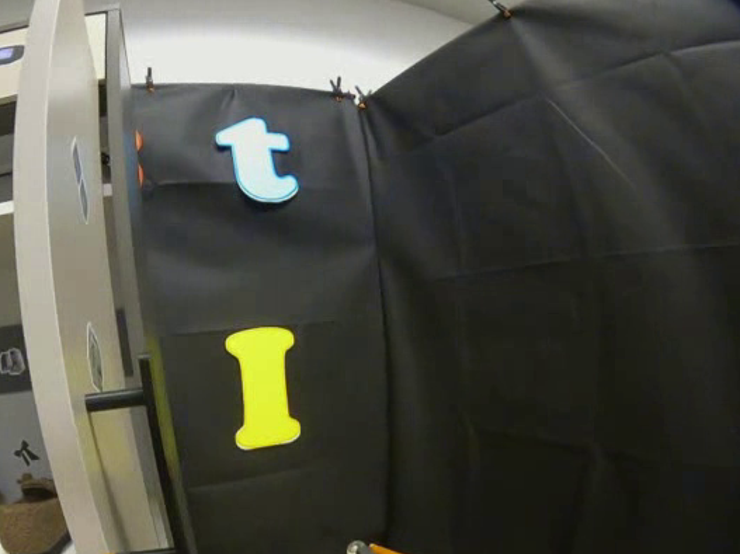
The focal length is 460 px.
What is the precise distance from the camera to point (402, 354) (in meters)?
1.151

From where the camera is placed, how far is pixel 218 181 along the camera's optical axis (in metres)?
1.053

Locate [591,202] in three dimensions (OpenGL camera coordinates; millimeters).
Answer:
(413, 168, -757)

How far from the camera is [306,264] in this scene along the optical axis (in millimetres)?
1122

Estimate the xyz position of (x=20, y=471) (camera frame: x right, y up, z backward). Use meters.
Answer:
(-0.542, -0.339, -0.489)

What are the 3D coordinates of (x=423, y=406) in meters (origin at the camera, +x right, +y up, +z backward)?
(0.144, -0.355, -1.089)

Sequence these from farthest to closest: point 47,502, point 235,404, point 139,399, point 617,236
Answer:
point 235,404
point 617,236
point 47,502
point 139,399

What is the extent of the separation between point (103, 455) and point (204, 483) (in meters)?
0.846

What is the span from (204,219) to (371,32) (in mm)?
1146

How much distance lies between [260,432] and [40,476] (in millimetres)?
536

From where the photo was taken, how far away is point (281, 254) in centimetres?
109.3

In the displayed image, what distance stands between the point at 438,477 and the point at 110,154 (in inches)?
40.97

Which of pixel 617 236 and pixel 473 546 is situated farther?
pixel 473 546

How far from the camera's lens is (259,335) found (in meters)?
1.017

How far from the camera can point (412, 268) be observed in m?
1.149

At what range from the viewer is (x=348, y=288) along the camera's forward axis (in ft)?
3.839

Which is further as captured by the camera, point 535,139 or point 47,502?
point 535,139

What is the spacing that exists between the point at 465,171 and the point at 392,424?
2.414 feet

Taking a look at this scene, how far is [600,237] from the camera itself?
0.745 meters

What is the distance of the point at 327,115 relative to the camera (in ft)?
4.230

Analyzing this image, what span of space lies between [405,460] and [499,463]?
11.85 inches

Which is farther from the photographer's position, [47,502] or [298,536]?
[298,536]

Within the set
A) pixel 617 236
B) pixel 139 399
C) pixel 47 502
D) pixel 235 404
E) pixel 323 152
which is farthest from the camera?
pixel 323 152
